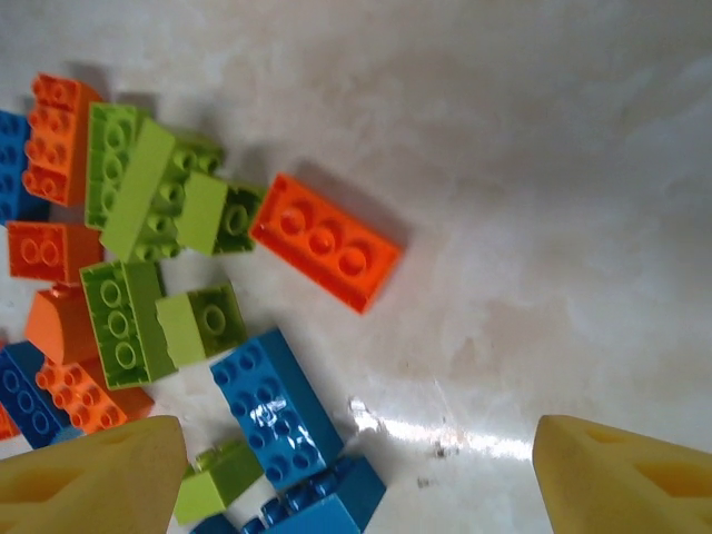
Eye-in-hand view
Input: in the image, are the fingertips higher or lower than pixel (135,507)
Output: higher
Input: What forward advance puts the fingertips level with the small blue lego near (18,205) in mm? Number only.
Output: 167
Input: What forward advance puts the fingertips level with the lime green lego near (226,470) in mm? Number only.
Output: 74
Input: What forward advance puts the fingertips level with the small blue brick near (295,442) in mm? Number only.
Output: 70
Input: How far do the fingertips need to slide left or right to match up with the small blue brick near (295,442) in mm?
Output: 27 left
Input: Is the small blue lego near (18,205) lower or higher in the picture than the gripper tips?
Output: higher
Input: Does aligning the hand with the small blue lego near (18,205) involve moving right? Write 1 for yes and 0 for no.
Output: 0
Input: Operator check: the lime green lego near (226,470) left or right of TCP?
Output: left
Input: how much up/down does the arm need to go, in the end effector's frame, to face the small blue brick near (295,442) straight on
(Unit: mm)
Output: 77 down
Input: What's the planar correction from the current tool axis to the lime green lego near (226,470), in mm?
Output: 61 left, 99 down
